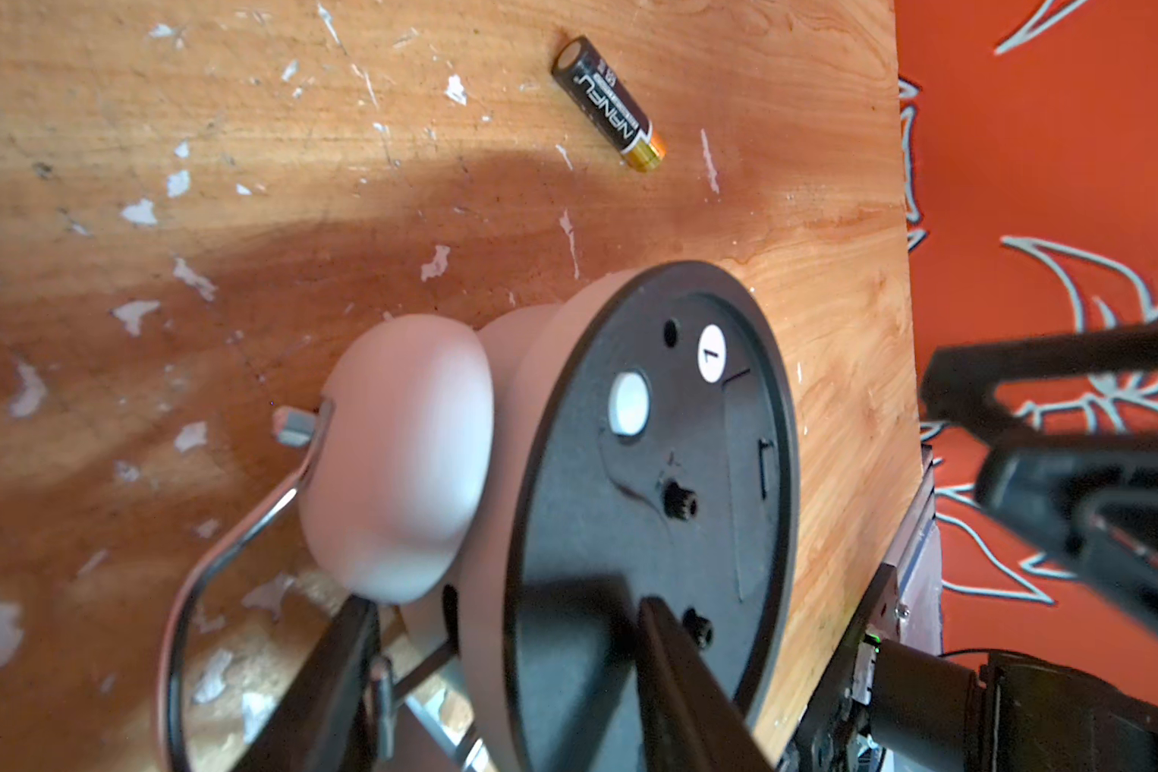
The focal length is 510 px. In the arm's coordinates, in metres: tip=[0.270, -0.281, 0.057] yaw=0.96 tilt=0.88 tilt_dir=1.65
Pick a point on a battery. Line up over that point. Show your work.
Battery: at (586, 76)
Where the gripper would land: (522, 624)
Offset right in the picture ≈ 0.053 m
Offset up in the picture ≈ 0.128 m
Picture right, in the arm's axes = (cos(yaw), sin(yaw)) = (cos(0.96), sin(0.96)) = (0.574, 0.819)
Picture up, in the arm's axes = (-sin(yaw), cos(yaw)) = (-0.819, 0.574)
Move = offset right · picture right + offset up · picture up = 0.053 · (0.574, 0.819) + 0.128 · (-0.819, 0.574) = (-0.074, 0.117) m
New position = tip + move = (0.270, -0.281) + (-0.074, 0.117) = (0.196, -0.164) m
Length of the move = √((-0.074)² + 0.117²) = 0.138 m
Already lined up (within 0.02 m)? 0.138 ≥ 0.02, so no
